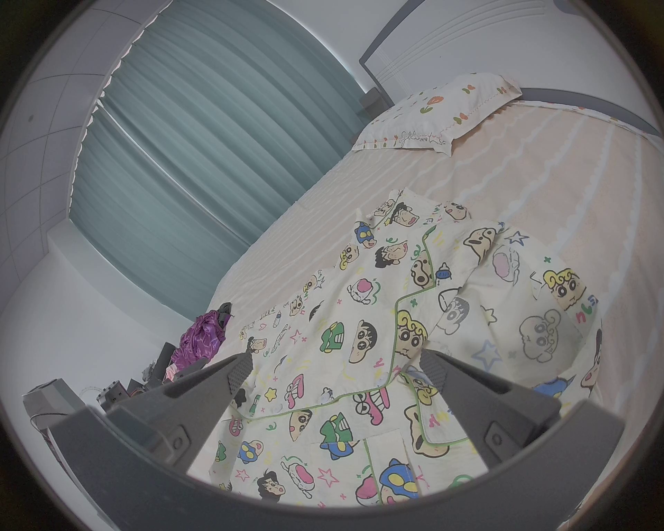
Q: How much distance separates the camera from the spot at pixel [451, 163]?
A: 29.2 cm from the camera.
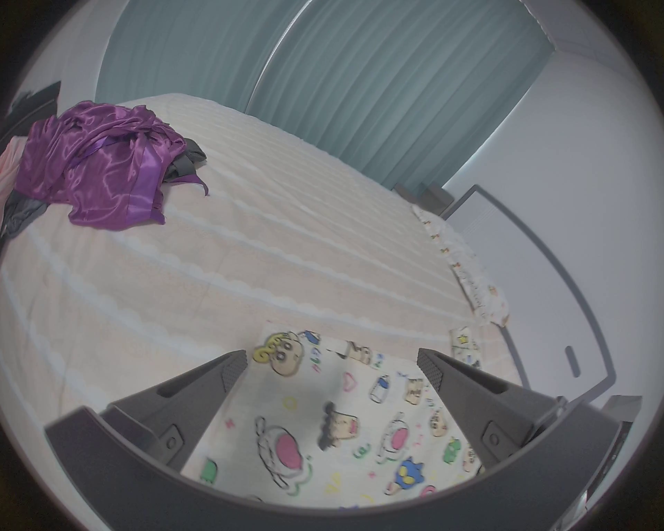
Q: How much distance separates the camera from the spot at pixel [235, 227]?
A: 23.8 cm from the camera.
